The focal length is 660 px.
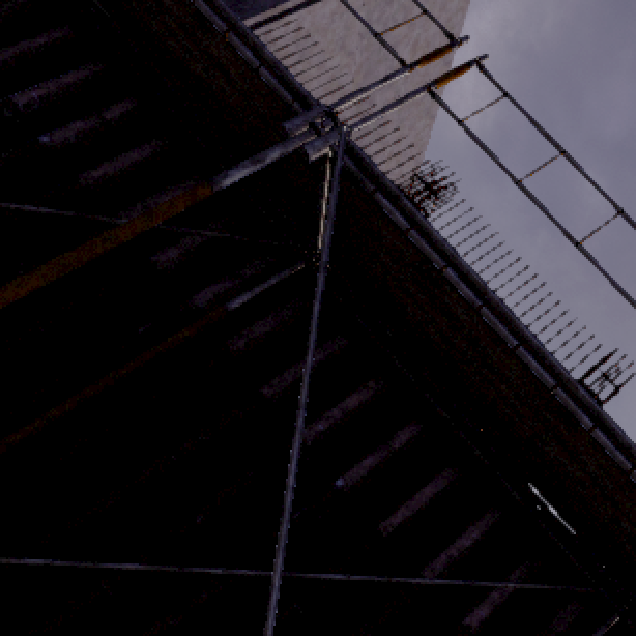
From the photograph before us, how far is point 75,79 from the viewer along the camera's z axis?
7017mm

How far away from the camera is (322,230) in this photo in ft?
19.3

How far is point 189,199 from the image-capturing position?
14.6 ft

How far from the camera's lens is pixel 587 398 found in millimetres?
3974

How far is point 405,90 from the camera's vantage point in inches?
798

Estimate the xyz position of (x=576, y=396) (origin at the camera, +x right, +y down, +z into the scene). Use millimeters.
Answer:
(1699, 509, 4127)

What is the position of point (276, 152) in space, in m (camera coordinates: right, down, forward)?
(-0.22, -1.02, 4.69)

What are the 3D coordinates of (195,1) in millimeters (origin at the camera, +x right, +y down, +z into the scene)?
(-774, -2101, 5292)

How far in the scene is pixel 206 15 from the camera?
5.26m

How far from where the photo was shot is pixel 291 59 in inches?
644

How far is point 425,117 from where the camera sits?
22171 millimetres

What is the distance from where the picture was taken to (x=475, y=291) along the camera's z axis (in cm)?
451
